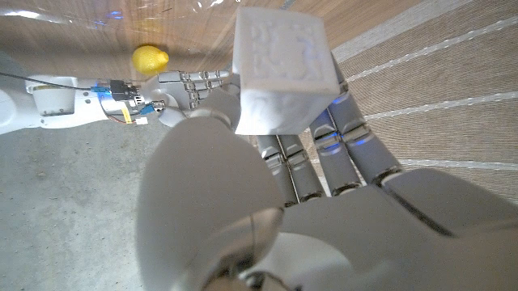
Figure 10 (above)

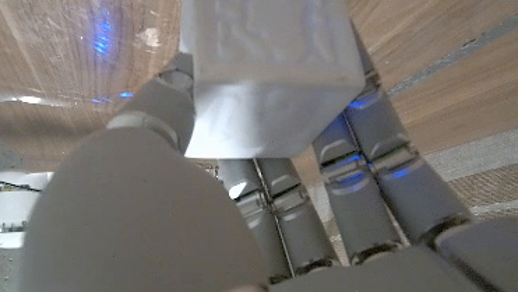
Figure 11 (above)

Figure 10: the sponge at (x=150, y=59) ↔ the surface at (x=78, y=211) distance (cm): 76.1
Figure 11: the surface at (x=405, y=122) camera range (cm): 43.8
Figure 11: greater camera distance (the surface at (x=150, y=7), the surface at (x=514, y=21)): surface at (x=514, y=21)
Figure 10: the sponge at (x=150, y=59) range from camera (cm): 39.3
